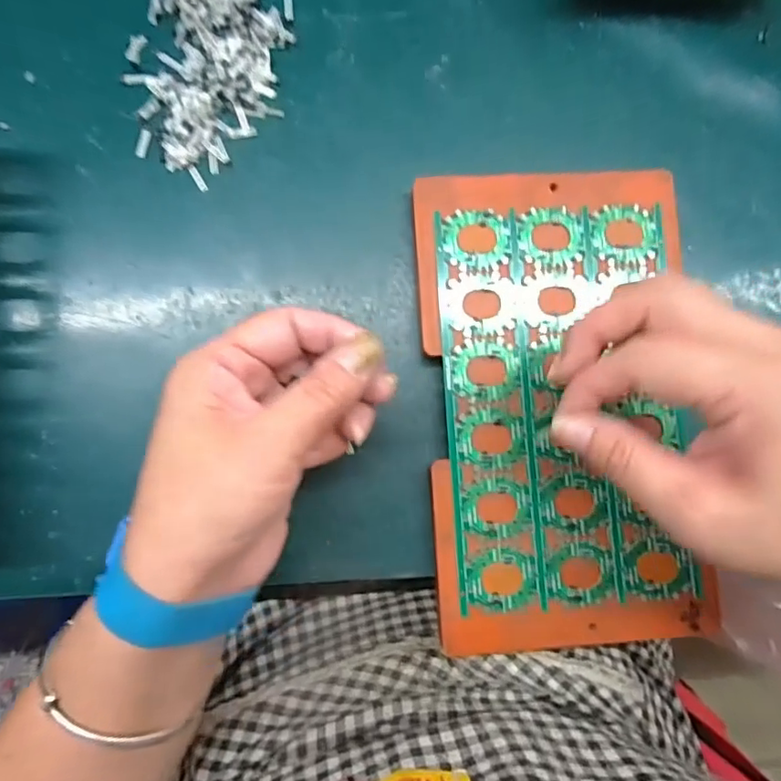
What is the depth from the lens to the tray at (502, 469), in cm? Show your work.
Edge pixels: (544, 172), (581, 645)
Physical span parallel to the image plane ≈ 24.6 cm
Span in pixels = √((581 - 544)² + (645 - 172)²) = 474 px
Focal length ≈ 550 px
Distance from the camera = focal length · physical span / span in pixels = 550 · 24.6 / 474 = 28.5 cm
